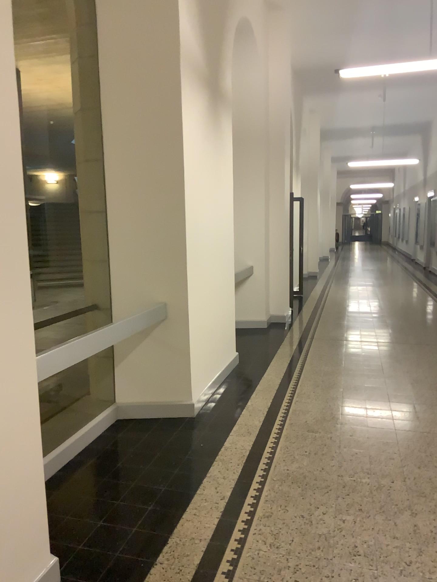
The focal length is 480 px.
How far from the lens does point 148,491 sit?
284 cm

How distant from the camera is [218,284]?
491cm

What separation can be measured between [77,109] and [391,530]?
11.6ft

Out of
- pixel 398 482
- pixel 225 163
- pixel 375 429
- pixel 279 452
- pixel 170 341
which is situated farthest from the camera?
pixel 225 163

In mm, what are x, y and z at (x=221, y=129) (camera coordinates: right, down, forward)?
(33, -1566, 4871)

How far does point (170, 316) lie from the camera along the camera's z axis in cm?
393

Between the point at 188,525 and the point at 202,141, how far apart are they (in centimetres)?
307

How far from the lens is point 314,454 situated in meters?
3.26

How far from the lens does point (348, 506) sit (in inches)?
105

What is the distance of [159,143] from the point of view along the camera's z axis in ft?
12.2

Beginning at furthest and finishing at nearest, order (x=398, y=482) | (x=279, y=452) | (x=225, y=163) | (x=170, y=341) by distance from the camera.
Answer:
1. (x=225, y=163)
2. (x=170, y=341)
3. (x=279, y=452)
4. (x=398, y=482)

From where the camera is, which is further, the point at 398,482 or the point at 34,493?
the point at 398,482

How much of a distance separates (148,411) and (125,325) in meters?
1.14

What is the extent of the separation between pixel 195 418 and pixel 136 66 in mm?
2772

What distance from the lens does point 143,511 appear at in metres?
2.63

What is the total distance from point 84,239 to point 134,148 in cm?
85

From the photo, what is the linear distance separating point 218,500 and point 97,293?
1960 mm

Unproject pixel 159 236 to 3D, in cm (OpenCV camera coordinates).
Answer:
(-46, -38, 383)

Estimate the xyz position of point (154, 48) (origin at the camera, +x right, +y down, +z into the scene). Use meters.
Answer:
(-0.47, -1.77, 3.61)

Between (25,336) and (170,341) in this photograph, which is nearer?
(25,336)

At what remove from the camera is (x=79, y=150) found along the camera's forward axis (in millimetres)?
3809

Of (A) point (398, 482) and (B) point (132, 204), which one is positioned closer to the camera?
(A) point (398, 482)

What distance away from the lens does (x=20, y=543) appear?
1.97 m
